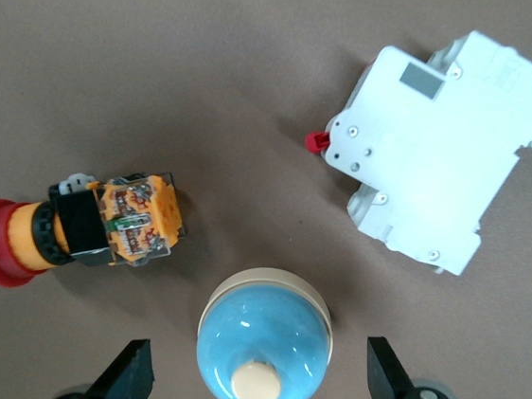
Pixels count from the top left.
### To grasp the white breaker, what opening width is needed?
Around 6.2 centimetres across.

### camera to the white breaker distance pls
Around 12.6 centimetres.

